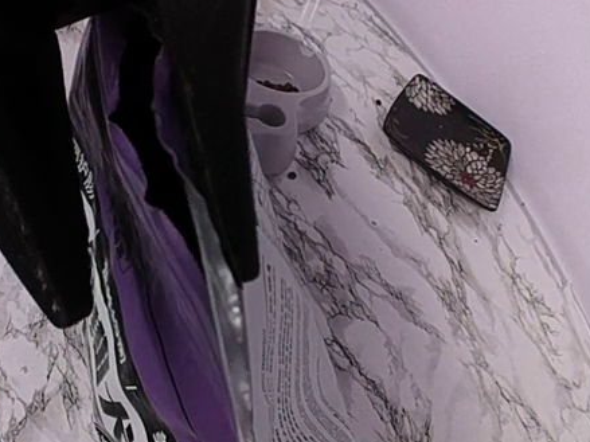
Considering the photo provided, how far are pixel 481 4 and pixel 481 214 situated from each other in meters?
0.354

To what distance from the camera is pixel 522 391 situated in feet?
1.548

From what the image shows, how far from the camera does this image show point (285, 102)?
50.4cm

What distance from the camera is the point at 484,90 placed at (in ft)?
2.315

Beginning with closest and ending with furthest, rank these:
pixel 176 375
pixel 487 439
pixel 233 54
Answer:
pixel 233 54, pixel 176 375, pixel 487 439

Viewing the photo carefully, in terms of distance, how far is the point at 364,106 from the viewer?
0.638 m

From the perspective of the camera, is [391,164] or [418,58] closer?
[391,164]

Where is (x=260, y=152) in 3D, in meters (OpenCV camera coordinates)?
(-0.036, -0.072, 0.482)

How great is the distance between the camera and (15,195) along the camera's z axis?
63 mm

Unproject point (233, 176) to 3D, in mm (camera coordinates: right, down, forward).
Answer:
(-9, -7, 68)

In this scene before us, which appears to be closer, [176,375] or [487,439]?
[176,375]

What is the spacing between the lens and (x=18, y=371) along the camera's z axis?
0.311m

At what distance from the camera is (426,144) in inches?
24.64

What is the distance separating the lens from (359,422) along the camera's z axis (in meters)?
0.389

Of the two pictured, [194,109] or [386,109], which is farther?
[386,109]

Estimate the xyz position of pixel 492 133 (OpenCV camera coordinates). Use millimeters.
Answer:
(315, -141, 687)

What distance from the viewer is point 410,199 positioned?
0.566 m

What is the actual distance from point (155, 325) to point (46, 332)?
294mm

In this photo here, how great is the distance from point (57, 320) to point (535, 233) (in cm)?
69.0

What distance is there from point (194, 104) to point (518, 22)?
727mm

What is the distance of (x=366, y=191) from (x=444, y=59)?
1.232 feet

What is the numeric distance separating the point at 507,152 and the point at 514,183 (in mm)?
49

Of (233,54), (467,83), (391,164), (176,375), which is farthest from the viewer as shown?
(467,83)
